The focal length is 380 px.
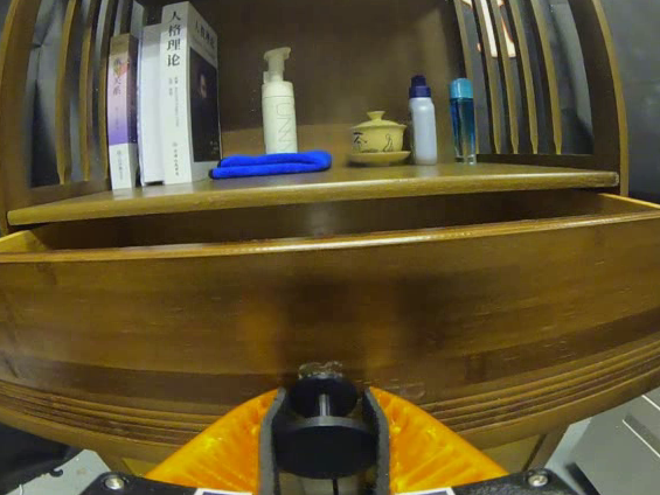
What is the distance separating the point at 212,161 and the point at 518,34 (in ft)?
1.510

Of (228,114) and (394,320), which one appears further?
(228,114)

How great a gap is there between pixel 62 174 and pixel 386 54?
1.715 ft

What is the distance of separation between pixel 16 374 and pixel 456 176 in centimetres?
32.2

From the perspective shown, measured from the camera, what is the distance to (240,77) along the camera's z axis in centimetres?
55.0

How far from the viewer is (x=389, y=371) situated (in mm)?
151

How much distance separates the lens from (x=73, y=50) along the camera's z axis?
30.6cm

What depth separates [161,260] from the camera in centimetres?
13.3

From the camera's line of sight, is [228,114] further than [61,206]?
Yes

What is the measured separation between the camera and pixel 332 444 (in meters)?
0.113

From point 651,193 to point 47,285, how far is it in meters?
1.261

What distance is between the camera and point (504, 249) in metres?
0.138

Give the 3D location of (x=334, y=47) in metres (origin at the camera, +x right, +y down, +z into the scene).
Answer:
(0.009, -0.375, 0.546)

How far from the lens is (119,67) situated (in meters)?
0.383

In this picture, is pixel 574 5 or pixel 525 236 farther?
pixel 574 5

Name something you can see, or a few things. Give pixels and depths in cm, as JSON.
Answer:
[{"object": "drawer", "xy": [314, 313], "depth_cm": 14.2}, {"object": "tabletop", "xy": [314, 190], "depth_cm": 25.2}, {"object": "cloth", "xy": [271, 165], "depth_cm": 44.7}]

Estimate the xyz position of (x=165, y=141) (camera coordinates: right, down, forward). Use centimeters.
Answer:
(-19.5, -14.2, 40.8)

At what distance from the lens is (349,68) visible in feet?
1.836
